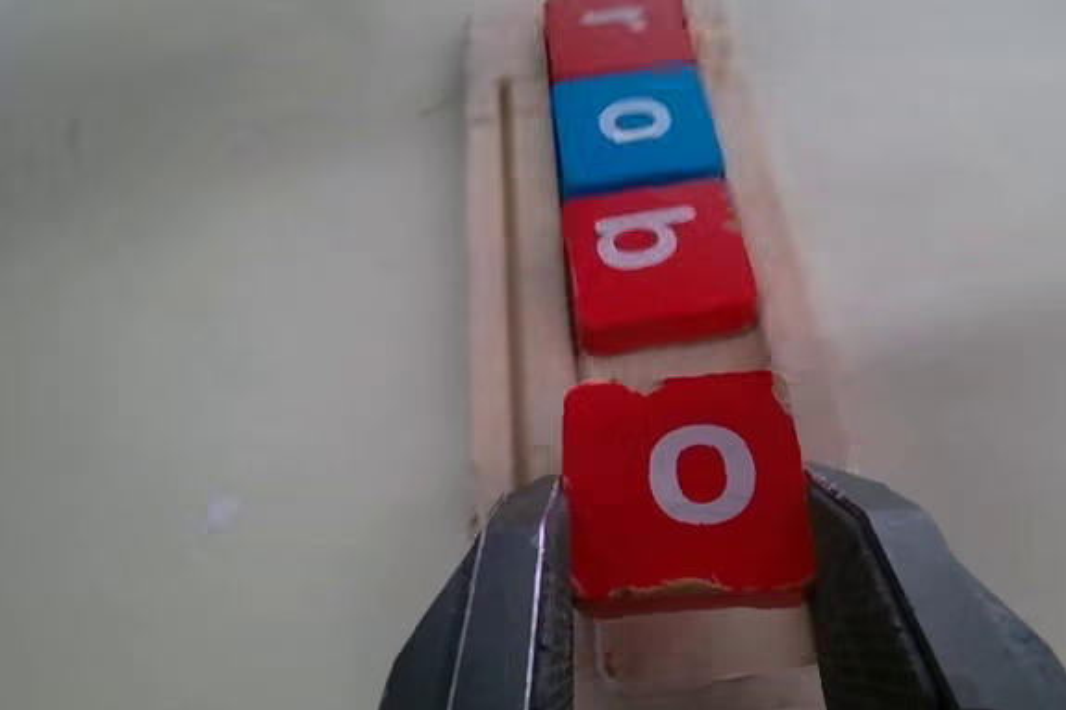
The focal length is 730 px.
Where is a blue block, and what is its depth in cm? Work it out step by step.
Position in the image: (636, 128)
Edges: (556, 141), (710, 118)
Size in the image = sqrt((710 - 556)^2 + (141 - 118)^2) = 156 px
Real size ≈ 2.9 cm
Distance = focal length * real size / size in the image = 730 * 2.9 / 156 = 13.6 cm
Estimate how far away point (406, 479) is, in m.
0.12
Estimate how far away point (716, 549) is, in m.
0.09
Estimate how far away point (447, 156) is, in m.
0.15
